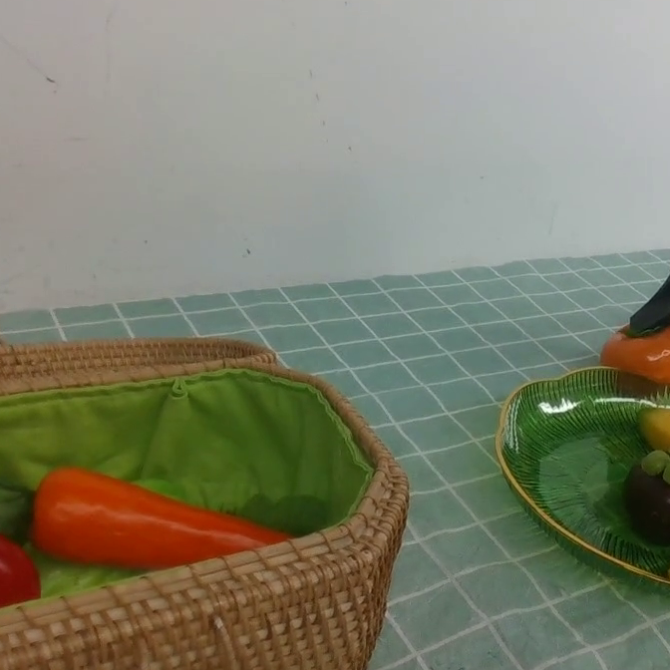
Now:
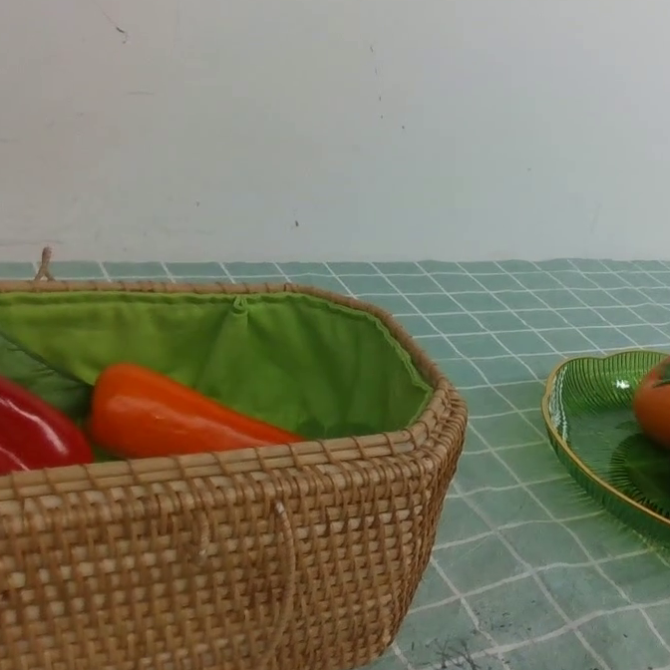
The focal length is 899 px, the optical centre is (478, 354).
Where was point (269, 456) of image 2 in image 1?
[205, 572]
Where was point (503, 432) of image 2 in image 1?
[460, 465]
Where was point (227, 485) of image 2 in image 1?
[164, 607]
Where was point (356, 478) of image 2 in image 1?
[294, 582]
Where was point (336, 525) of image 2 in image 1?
[278, 628]
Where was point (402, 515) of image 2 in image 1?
[345, 608]
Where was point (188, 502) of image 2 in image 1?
[127, 629]
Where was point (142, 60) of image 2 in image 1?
[76, 108]
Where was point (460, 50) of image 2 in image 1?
[403, 70]
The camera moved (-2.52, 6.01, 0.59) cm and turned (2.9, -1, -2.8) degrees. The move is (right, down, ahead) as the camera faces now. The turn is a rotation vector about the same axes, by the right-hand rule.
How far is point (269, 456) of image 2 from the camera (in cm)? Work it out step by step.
In image 1: (205, 572)
Lens distortion: small
Corrected for the turn = (205, 572) rotated by (-2.9, 1, 2.8) degrees = (207, 606)
Shift in y = 606 - 456 = 150 px
Pixels from centre = 606 - 354 = 252 px
Depth = (focal length × move down - pixels from centre × move ahead) / shift = (899 × 6.01 - 252 × 0.59) / 150 = (5402.99 - 148.68) / 150 = 5254.31 / 150 = 35.0 cm
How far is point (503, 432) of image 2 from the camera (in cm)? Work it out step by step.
In image 1: (460, 465)
Lens distortion: small
Corrected for the turn = (460, 465) rotated by (-2.9, 1, 2.8) degrees = (469, 511)
Shift in y = 511 - 432 = 79 px
Pixels from centre = 511 - 354 = 157 px
Depth = (focal length × move down - pixels from centre × move ahead) / shift = (899 × 6.01 - 157 × 0.59) / 79 = (5402.99 - 92.63) / 79 = 5310.36 / 79 = 67.2 cm
